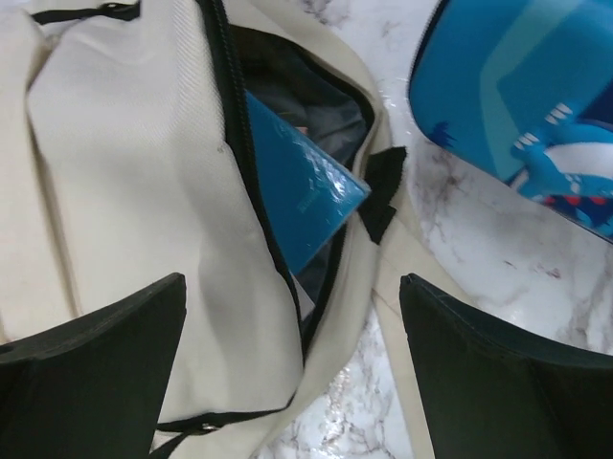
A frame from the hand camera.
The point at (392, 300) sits twenty-nine centimetres from the camera.
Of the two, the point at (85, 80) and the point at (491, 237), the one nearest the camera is the point at (85, 80).
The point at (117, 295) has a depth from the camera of twenty-one centimetres.
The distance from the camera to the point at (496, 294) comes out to twenty-seven centimetres.
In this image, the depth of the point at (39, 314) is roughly twenty-three centimetres.
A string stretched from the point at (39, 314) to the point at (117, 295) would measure six centimetres.
